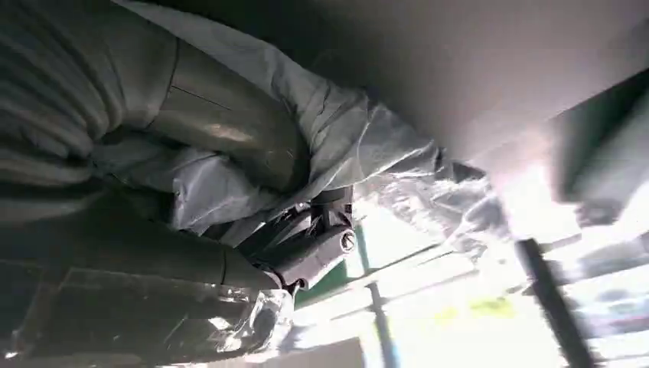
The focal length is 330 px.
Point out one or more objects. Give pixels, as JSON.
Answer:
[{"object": "grey parcel", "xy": [344, 138]}]

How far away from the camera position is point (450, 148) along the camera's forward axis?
0.238m

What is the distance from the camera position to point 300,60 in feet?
0.502

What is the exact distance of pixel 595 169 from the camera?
1.079 feet
